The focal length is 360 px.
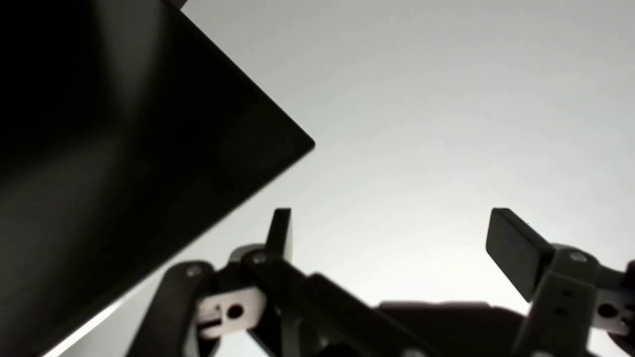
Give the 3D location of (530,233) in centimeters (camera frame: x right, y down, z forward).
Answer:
(7.7, 1.9, 13.3)

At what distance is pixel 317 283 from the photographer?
0.096m

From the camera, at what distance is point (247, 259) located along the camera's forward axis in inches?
4.49

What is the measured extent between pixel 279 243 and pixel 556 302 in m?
0.082

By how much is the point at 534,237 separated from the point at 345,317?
0.085m

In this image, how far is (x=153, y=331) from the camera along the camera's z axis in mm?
85

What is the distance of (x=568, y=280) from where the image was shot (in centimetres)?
9.7

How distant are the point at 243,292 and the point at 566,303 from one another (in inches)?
3.40

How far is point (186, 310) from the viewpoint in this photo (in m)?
0.091

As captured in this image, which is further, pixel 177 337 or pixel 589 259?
pixel 589 259

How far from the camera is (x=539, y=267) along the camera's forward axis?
0.412 ft

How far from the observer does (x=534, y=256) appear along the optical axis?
127mm

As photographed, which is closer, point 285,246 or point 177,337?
point 177,337

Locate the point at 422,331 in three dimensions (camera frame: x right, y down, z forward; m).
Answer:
(0.025, 0.036, 0.087)

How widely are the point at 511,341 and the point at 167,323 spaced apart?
8.1 cm

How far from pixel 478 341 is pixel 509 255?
2.80 inches

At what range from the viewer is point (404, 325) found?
90 mm

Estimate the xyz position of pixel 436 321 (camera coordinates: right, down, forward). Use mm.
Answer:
(29, 35, 91)

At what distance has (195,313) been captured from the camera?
0.305ft

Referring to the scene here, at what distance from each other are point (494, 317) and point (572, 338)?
0.064 ft

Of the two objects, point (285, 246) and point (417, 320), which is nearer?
point (417, 320)
